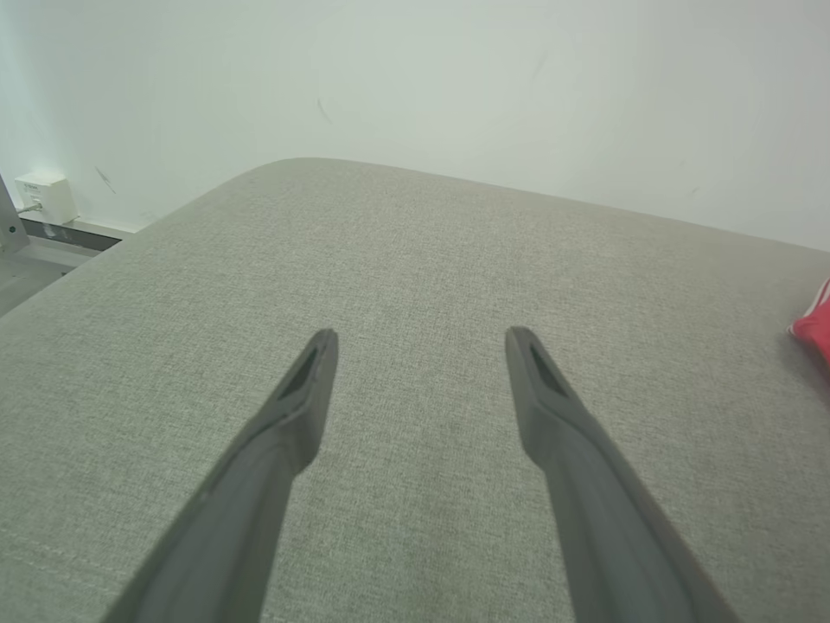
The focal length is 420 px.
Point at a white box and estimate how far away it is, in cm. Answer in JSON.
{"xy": [41, 187], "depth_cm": 77.4}
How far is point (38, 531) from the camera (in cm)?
17.4
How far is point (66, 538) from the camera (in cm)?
17.3
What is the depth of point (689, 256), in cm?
36.6
